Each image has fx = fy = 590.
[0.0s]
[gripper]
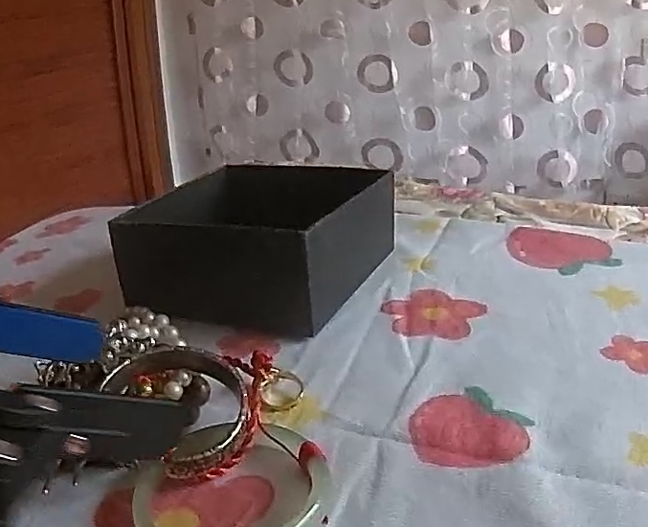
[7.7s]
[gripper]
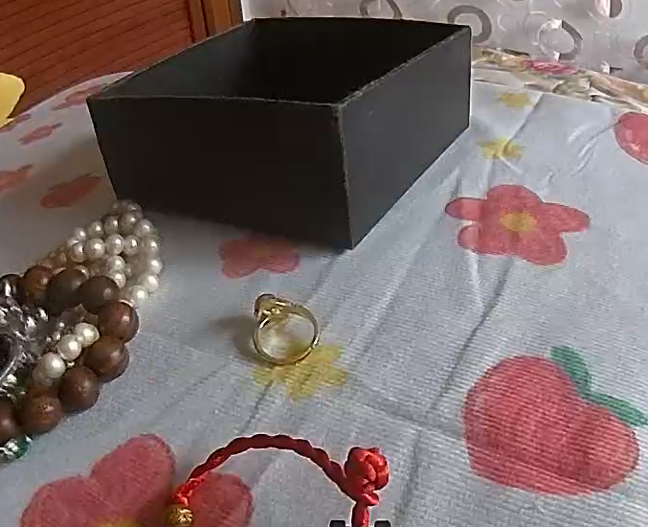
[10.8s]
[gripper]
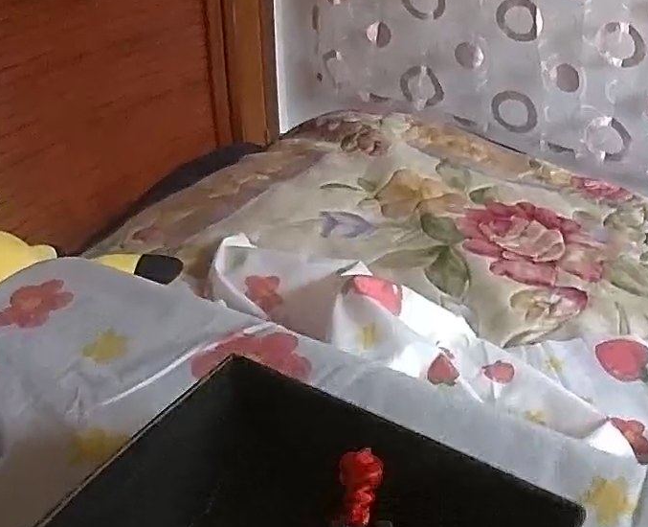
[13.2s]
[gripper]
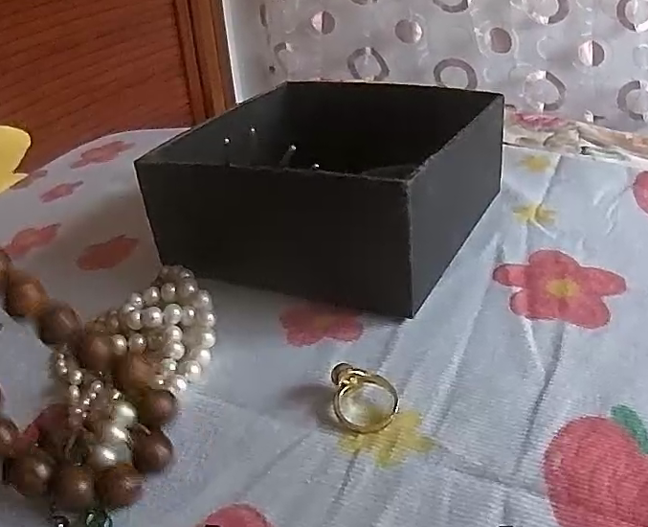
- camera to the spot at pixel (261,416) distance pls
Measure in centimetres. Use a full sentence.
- Measured from the camera, the spot at pixel (261,416) is 18.6cm away.
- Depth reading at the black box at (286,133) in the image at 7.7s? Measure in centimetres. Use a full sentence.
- The black box at (286,133) in the image at 7.7s appears at a camera distance of 19.8cm.
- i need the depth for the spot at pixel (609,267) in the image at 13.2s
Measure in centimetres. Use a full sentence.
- The spot at pixel (609,267) in the image at 13.2s sits 24.2cm from the camera.
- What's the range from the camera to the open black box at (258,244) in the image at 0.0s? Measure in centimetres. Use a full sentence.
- The camera is separated from the open black box at (258,244) in the image at 0.0s by 28.4cm.
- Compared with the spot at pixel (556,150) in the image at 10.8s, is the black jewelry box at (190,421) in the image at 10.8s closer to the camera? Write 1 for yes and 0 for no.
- 1
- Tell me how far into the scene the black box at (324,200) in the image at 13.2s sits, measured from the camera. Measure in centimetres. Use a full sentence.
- The distance between the lens and the black box at (324,200) in the image at 13.2s is 21.1cm.
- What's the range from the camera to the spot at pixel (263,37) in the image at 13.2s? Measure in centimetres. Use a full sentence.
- The camera sees the spot at pixel (263,37) in the image at 13.2s at a depth of 227.8cm.
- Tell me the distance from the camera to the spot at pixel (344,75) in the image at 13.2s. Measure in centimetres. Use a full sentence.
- Looking through the camera, the spot at pixel (344,75) in the image at 13.2s is about 223.3cm away.
